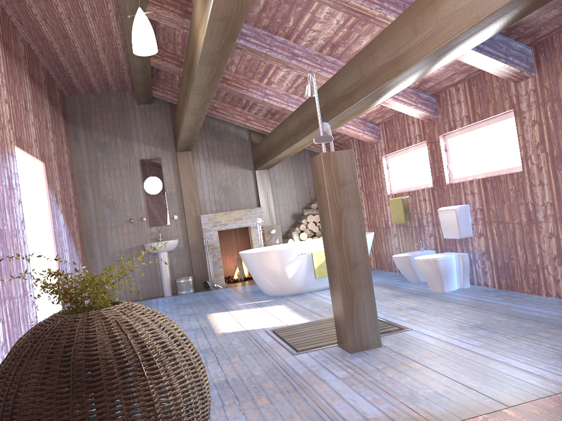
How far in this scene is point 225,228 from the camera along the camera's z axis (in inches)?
339

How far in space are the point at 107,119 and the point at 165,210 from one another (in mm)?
1852

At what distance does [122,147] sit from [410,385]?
698 centimetres

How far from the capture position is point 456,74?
16.6 ft

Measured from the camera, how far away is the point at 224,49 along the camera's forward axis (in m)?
3.92

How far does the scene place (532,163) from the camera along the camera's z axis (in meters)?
4.37

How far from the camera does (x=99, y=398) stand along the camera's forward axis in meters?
1.82

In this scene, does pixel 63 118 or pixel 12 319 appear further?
pixel 63 118

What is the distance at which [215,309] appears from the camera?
20.5 ft

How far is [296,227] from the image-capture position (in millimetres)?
8756

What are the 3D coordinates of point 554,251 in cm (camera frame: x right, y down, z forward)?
(239, 36, 426)

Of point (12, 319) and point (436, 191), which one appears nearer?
point (12, 319)

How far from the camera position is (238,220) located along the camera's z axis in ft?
28.5

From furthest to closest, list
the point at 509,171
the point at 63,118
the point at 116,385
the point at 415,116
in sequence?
the point at 63,118 → the point at 415,116 → the point at 509,171 → the point at 116,385

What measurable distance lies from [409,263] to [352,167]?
2.82 metres

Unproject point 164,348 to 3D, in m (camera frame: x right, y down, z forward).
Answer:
(-0.49, 0.59, 2.06)

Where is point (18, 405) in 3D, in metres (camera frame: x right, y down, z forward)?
(-0.98, 0.73, 1.81)

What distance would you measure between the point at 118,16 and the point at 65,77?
88.2 inches

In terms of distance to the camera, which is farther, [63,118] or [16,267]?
[63,118]

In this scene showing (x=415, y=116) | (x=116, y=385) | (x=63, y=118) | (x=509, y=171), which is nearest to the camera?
(x=116, y=385)

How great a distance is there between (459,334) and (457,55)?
201cm

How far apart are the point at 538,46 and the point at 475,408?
126 inches

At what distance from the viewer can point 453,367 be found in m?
2.95
